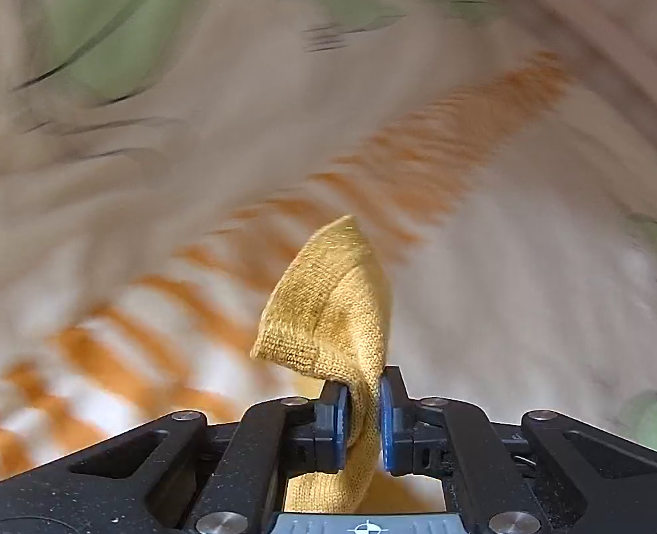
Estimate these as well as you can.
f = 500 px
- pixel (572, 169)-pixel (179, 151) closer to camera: pixel (179, 151)
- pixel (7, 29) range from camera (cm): 20.2
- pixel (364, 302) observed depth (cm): 14.6
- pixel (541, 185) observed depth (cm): 59.2
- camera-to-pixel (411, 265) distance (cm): 35.8
